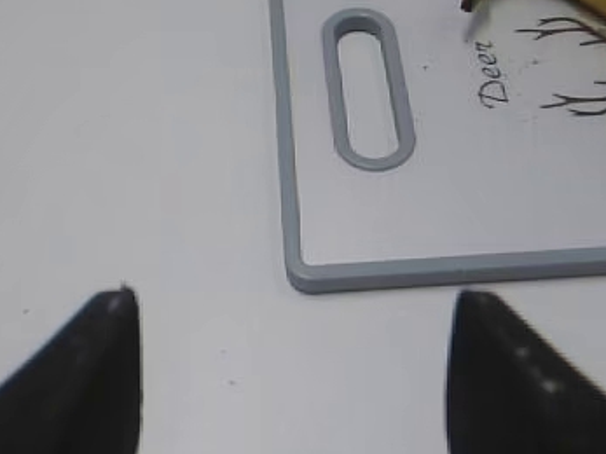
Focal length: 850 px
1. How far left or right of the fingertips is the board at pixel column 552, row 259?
11.5cm to the right.
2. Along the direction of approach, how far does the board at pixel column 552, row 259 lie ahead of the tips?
Approximately 22.5cm.
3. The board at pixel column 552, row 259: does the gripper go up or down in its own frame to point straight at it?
Down.
